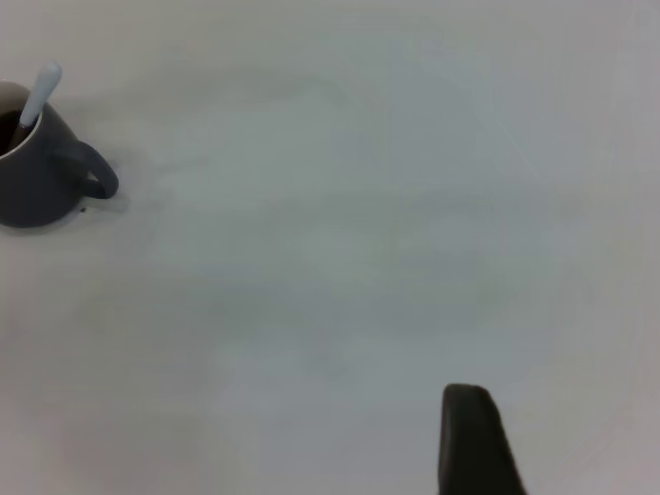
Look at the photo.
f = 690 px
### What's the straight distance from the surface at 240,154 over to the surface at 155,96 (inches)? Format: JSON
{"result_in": 3.9}

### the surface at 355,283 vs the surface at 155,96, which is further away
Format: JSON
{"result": "surface at 155,96"}

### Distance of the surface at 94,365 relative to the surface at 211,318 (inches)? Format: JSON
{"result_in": 3.4}

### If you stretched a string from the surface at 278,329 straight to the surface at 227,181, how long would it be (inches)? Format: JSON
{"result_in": 5.3}

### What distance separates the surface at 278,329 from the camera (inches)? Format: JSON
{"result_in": 19.4}

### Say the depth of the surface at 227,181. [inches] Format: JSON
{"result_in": 21.7}

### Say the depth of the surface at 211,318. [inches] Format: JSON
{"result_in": 19.6}

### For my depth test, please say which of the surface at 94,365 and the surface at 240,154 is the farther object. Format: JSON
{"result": "surface at 240,154"}

